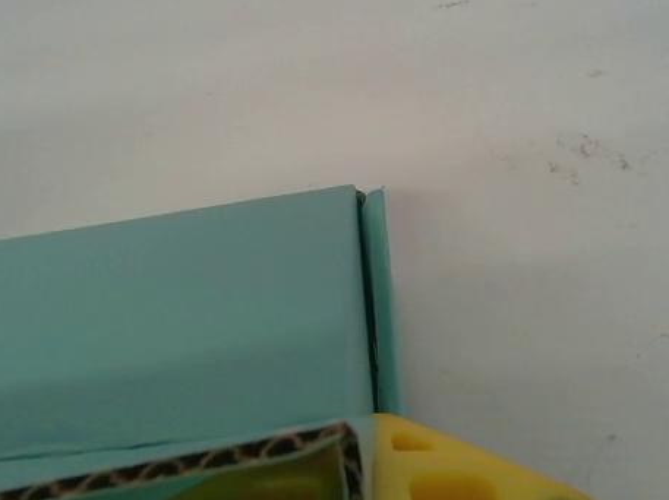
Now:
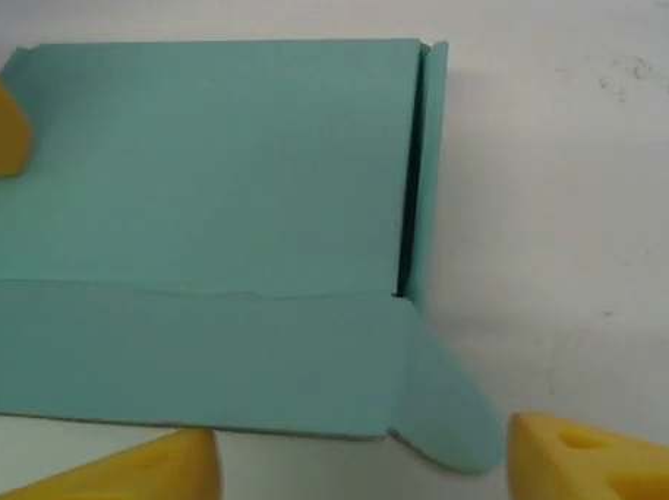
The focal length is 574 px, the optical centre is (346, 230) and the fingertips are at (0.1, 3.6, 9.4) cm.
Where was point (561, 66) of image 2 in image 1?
[507, 155]
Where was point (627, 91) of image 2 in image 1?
[578, 172]
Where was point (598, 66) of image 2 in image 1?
[543, 149]
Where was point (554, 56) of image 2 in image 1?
[497, 146]
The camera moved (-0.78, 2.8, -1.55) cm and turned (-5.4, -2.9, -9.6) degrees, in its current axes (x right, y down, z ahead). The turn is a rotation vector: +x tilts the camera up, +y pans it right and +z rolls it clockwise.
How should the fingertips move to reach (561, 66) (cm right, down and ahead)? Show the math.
In image 1: (507, 155)
Lens distortion: small
Corrected for the turn = (507, 155) rotated by (5.4, 2.9, 9.6) degrees = (557, 129)
Parallax in y = 129 − 66 = 63 px
Pixels from centre = 129 − 230 = -101 px
Depth = (focal length × move down − pixels from centre × move ahead) ÷ parallax = (574 × 2.8 − (-101) × (-1.55)) ÷ 63 = (1607.2 − 156.55) ÷ 63 = 1450.65 ÷ 63 = 23.0 cm
Right of the camera = (x − centre x) × depth ÷ focal length = (561 − 346) × 23.0 ÷ 574 = 8.6 cm
Down from the camera = (y − centre y) × depth ÷ focal length = (66 − 230) × 23.0 ÷ 574 = -6.6 cm
From the fingertips = (right, down, depth) − fingertips = (8.6, -6.6, 23.0) − (0.1, 3.6, 9.4) = (8.5, -10.2, 13.6) cm
Is that point where the fingertips would close? no
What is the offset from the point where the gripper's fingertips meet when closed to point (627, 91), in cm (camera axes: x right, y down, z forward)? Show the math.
In image 1: (578, 172)
Lens distortion: small
Corrected for the turn = (578, 172) rotated by (5.4, 2.9, 9.6) degrees = (627, 159)
Parallax in y = 159 − 91 = 68 px
Pixels from centre = 159 − 230 = -71 px
Depth = (focal length × move down − pixels from centre × move ahead) ÷ parallax = (574 × 2.8 − (-71) × (-1.55)) ÷ 68 = (1607.2 − 110.05) ÷ 68 = 1497.15 ÷ 68 = 22.0 cm
Right of the camera = (x − centre x) × depth ÷ focal length = (627 − 346) × 22.0 ÷ 574 = 10.8 cm
Down from the camera = (y − centre y) × depth ÷ focal length = (91 − 230) × 22.0 ÷ 574 = -5.3 cm
From the fingertips = (right, down, depth) − fingertips = (10.8, -5.3, 22.0) − (0.1, 3.6, 9.4) = (10.7, -8.9, 12.6) cm
Is that point where the fingertips would close? no
